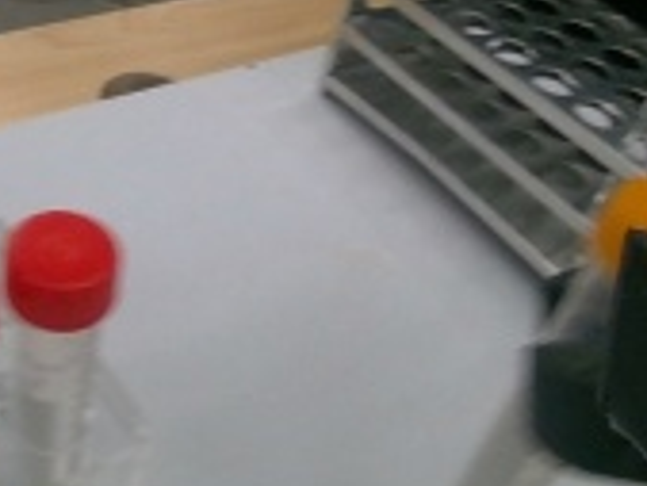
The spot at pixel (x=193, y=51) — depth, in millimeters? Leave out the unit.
480
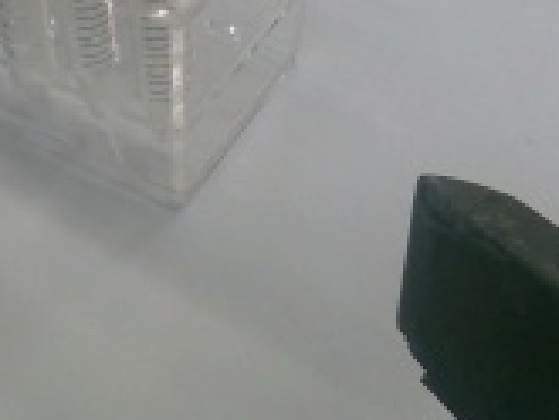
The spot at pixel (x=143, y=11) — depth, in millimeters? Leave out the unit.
178
